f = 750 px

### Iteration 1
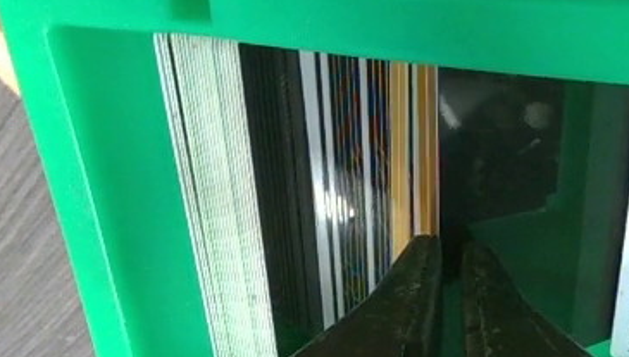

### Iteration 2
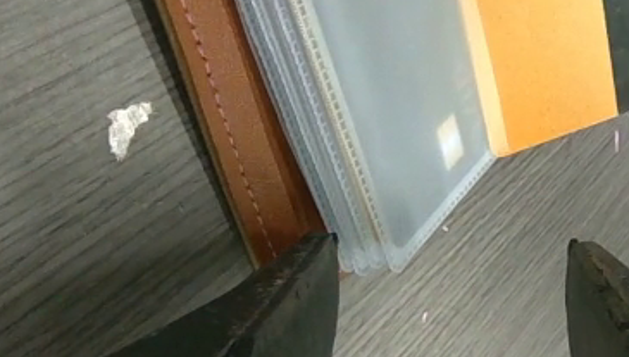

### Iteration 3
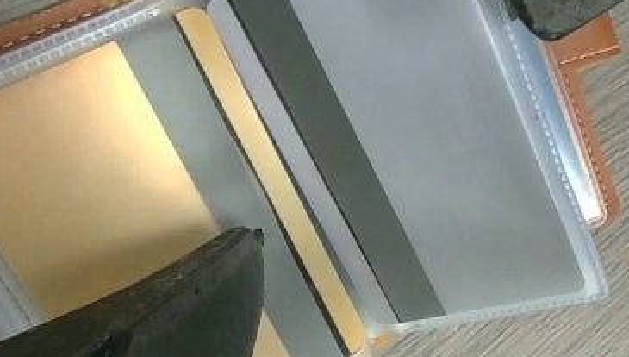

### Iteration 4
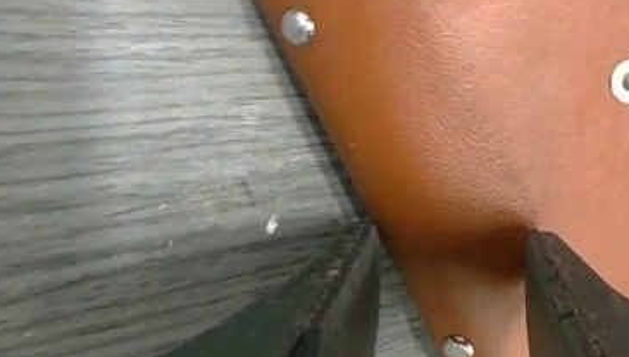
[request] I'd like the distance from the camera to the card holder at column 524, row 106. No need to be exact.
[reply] 135 mm
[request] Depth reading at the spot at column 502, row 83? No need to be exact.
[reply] 134 mm
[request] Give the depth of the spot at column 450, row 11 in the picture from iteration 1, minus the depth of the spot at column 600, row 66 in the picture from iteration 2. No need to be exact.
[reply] -68 mm
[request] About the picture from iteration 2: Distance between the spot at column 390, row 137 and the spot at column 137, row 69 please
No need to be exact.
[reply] 49 mm
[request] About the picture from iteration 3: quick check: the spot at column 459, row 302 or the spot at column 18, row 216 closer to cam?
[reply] the spot at column 18, row 216
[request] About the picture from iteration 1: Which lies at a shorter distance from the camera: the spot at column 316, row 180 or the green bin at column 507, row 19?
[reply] the green bin at column 507, row 19
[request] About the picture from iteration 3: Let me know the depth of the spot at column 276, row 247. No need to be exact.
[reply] 163 mm
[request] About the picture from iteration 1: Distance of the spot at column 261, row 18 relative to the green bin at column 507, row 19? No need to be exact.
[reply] 38 mm
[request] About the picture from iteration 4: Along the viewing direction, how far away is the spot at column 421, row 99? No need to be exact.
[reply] 135 mm
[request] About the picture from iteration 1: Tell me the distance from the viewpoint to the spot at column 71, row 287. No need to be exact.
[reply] 283 mm
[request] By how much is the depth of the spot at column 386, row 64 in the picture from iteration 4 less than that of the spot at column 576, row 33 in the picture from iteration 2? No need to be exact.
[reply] 32 mm
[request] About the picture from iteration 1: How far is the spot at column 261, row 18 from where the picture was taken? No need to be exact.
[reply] 115 mm
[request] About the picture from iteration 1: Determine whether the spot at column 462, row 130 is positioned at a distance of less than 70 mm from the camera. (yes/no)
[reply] no
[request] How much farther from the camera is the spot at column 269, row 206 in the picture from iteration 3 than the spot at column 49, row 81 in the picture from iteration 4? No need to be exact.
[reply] 33 mm
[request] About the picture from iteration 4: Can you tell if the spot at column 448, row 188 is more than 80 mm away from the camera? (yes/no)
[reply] yes
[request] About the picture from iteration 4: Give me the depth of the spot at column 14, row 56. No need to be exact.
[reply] 125 mm
